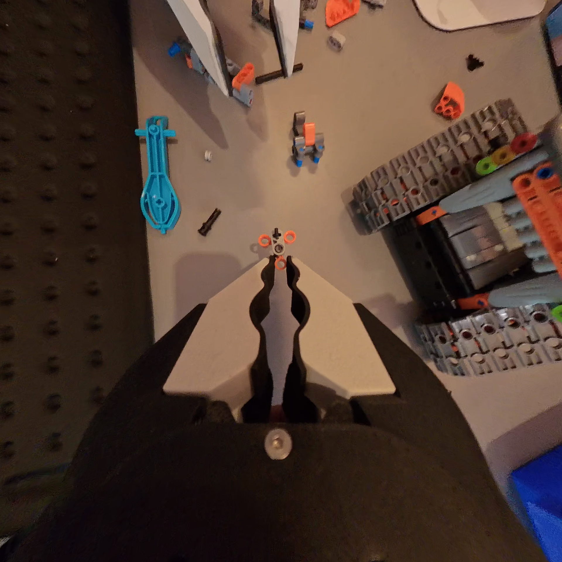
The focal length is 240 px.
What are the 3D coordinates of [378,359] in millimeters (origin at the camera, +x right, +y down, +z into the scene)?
(30, 24, 72)

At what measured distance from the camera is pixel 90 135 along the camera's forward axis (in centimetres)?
16.3

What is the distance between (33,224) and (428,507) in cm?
22.6

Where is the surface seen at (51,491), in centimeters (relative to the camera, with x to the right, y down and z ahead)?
(-12.8, 11.7, 13.1)

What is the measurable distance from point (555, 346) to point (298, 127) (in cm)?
22.8

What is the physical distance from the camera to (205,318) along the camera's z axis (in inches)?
3.41

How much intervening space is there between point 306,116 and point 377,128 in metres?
0.067

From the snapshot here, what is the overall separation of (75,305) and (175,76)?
200mm

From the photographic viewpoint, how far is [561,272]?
0.356 ft

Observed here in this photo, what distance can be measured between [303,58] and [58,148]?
0.216 meters

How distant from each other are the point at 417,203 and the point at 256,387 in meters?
0.154

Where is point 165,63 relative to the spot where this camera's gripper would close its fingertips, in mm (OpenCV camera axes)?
(-98, -169, 47)

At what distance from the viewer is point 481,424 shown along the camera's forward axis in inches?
7.46

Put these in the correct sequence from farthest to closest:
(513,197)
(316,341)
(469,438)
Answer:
(513,197) → (316,341) → (469,438)

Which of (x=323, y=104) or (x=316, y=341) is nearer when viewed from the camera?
(x=316, y=341)

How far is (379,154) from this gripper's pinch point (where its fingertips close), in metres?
0.148

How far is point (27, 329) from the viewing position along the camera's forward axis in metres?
0.141

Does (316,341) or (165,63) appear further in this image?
(165,63)

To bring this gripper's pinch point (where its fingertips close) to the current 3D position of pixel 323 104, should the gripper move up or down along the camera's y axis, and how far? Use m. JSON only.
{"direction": "up", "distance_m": 0.147}

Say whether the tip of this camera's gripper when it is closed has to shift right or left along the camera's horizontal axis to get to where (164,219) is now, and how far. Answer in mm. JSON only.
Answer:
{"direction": "left", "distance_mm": 88}

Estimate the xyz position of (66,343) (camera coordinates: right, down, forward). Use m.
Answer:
(-0.130, 0.038, 0.143)

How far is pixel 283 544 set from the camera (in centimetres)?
3.8

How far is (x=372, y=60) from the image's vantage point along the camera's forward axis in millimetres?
230

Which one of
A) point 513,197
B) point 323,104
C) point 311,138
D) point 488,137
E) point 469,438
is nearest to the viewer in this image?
point 469,438

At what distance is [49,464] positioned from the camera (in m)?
0.133

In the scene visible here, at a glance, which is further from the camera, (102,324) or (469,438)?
(102,324)

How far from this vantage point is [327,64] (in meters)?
0.222
